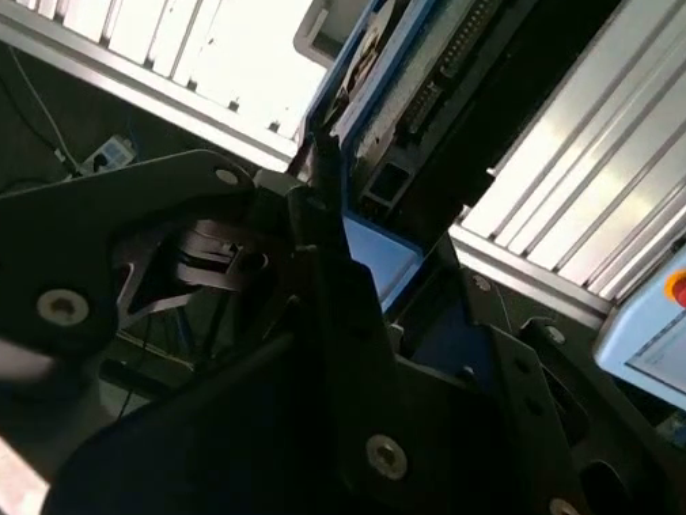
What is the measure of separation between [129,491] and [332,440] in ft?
0.074

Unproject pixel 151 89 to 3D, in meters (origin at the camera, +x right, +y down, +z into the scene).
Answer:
(-0.168, -0.148, 0.463)

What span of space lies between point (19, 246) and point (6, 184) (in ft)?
5.316

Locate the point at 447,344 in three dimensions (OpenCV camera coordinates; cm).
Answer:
(2.2, 1.8, 11.6)

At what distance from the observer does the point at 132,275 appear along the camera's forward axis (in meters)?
0.092

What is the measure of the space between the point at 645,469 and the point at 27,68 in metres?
1.506

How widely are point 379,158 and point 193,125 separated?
399 mm

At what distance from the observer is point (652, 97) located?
0.456m

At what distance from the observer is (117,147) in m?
1.346

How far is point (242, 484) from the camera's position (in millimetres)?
63

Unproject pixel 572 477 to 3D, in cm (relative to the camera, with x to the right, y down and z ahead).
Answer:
(3.2, 3.1, 7.7)

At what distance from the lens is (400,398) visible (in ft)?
0.243

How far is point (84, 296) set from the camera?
68mm

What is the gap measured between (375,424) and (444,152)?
0.064 m

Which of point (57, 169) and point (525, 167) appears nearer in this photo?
point (525, 167)

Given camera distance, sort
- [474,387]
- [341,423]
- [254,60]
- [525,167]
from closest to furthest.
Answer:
[341,423]
[474,387]
[254,60]
[525,167]

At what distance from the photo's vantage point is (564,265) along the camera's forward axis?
1.808 ft

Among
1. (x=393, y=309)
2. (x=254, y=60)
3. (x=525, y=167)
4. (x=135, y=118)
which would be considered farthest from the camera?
(x=135, y=118)

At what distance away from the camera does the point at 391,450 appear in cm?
6.7

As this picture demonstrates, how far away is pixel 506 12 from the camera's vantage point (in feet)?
0.321

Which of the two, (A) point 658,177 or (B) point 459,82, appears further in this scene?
(A) point 658,177

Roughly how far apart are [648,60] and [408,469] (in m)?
0.488

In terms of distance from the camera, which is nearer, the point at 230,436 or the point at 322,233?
the point at 230,436
